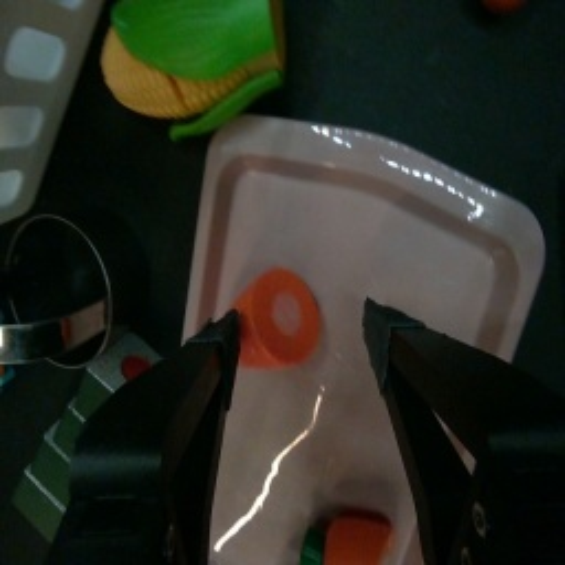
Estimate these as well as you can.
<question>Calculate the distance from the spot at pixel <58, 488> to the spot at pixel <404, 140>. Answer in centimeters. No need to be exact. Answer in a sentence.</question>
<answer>The vector from the spot at pixel <58, 488> to the spot at pixel <404, 140> has a length of 22 centimeters.</answer>
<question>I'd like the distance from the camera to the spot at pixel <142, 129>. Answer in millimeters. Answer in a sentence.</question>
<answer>The camera is separated from the spot at pixel <142, 129> by 176 millimeters.</answer>
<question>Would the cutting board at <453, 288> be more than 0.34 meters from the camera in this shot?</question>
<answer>No</answer>
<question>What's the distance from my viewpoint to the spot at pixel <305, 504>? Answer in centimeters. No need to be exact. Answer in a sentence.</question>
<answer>The camera sees the spot at pixel <305, 504> at a depth of 20 centimeters.</answer>
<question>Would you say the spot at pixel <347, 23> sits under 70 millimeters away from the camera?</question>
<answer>No</answer>
